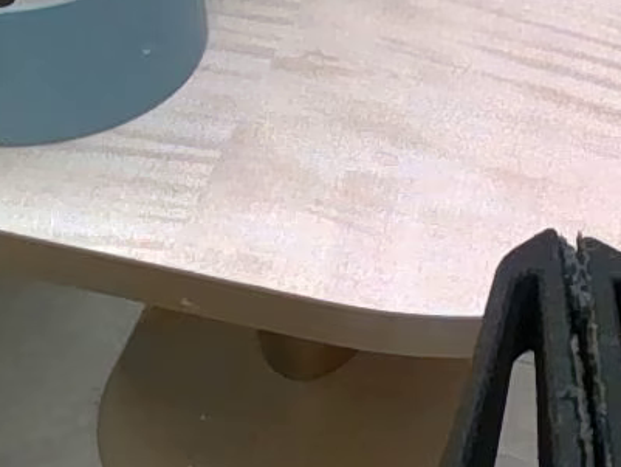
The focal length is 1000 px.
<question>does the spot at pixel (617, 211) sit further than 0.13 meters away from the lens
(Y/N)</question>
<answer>Y</answer>
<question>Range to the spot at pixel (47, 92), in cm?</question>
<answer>31.4 centimeters</answer>
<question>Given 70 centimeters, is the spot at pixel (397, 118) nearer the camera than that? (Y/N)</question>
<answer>Y</answer>
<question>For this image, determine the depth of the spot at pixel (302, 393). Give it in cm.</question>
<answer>106.3 centimeters</answer>
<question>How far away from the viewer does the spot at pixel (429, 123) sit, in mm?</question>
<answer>323 millimeters</answer>
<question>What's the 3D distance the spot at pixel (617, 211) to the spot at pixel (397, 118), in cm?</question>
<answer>8.0 centimeters</answer>
